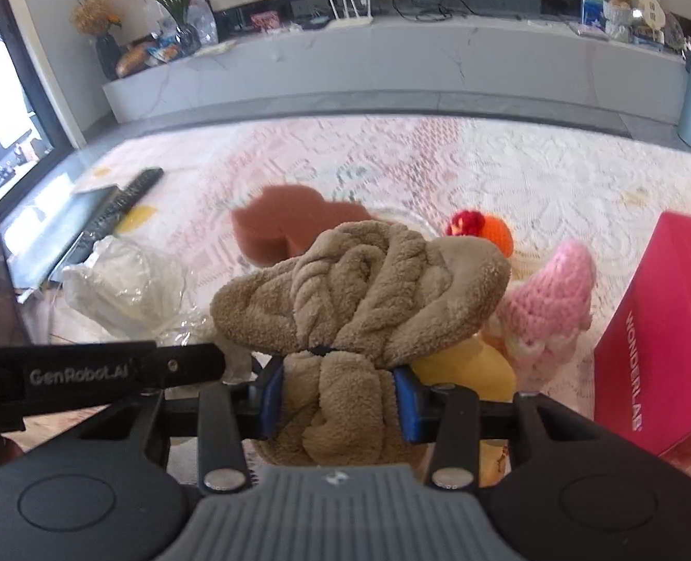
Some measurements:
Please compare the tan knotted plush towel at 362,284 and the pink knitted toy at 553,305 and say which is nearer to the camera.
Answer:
The tan knotted plush towel
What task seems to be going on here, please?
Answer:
Picking up a soft plush item
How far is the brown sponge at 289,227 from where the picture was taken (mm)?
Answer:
About 265 mm
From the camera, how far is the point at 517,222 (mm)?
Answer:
About 302 mm
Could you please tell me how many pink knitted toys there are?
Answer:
There is one pink knitted toy.
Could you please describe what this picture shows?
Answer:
A black gripper with blue-tipped jaws holds a tan plush item above a table with a lacy cloth, where small toys, crumpled clear plastic and a red box can be seen.
